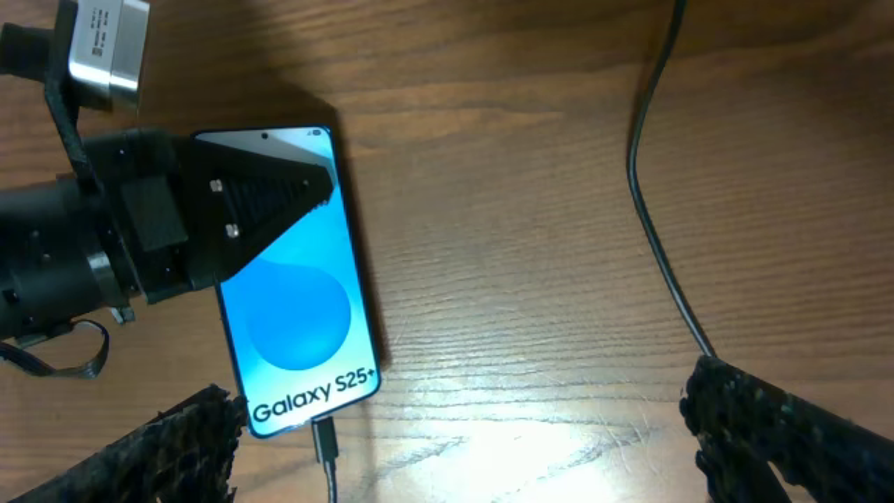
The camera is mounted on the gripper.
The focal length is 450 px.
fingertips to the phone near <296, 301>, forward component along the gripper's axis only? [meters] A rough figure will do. Something like 0.14 m.
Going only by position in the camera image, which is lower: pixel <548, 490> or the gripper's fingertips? In the camera image, pixel <548, 490> appears lower than the gripper's fingertips.
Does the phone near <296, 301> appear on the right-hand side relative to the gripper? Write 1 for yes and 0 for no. 0
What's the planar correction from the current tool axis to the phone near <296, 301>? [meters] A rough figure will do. Shift 0.08 m left and 0.06 m down.
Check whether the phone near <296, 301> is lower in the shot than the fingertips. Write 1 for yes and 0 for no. 0.
